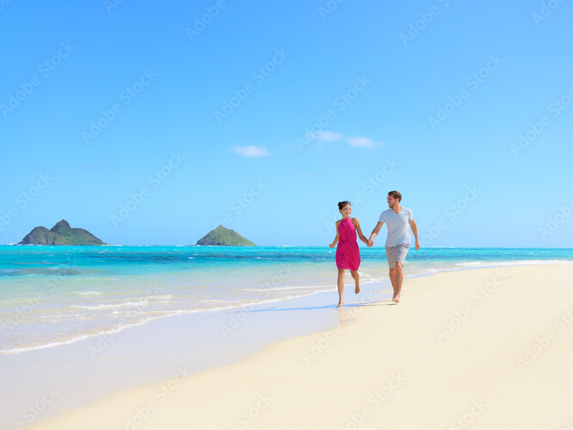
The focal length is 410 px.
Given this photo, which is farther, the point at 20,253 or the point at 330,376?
the point at 20,253

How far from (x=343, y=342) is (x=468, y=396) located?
1755mm

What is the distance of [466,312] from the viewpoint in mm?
5719

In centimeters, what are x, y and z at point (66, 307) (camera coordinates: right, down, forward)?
(-381, 161, 716)

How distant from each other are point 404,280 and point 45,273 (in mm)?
13419

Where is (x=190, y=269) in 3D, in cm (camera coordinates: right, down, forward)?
(-453, 257, 1945)

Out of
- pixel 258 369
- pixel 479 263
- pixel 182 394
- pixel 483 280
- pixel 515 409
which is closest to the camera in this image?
pixel 515 409

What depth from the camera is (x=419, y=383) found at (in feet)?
9.35

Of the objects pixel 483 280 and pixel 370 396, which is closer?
pixel 370 396

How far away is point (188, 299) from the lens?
842 cm

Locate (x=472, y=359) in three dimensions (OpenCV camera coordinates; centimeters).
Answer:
(152, 119, 337)

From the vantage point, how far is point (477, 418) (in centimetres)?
229

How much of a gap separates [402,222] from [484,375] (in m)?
4.33

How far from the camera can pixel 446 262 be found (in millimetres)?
28825

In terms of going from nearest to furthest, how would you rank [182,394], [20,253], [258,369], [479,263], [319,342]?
[182,394]
[258,369]
[319,342]
[479,263]
[20,253]

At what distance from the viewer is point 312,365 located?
341 cm

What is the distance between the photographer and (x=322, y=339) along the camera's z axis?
4.45 meters

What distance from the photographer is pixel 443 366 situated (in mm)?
3205

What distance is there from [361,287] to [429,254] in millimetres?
41744

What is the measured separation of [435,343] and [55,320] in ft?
17.0

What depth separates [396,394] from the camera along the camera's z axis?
8.79 ft

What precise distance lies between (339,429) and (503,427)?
0.87 metres

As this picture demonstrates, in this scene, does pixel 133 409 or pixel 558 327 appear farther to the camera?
pixel 558 327
